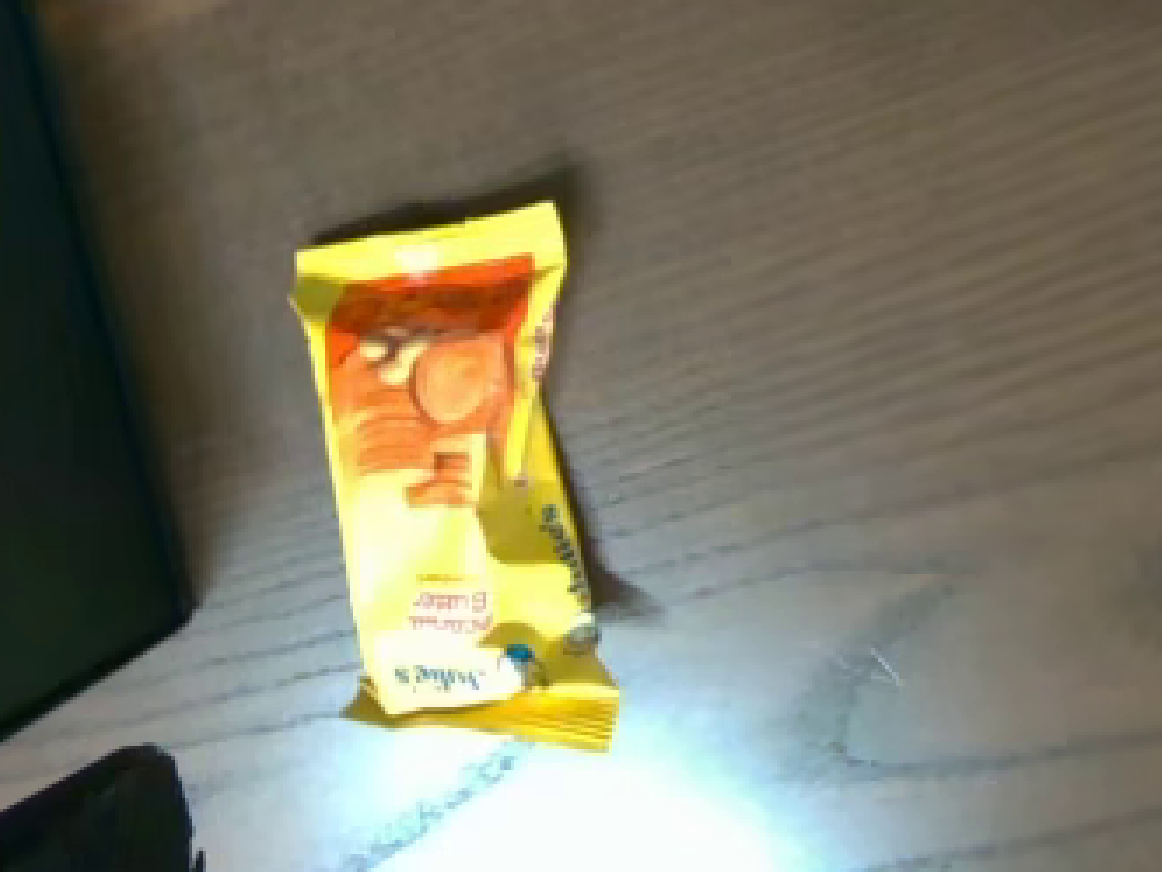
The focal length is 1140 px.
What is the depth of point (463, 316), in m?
0.24
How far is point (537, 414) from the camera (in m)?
0.26
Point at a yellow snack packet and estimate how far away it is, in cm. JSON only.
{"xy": [425, 302], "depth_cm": 24.8}
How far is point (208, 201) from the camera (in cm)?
26.7
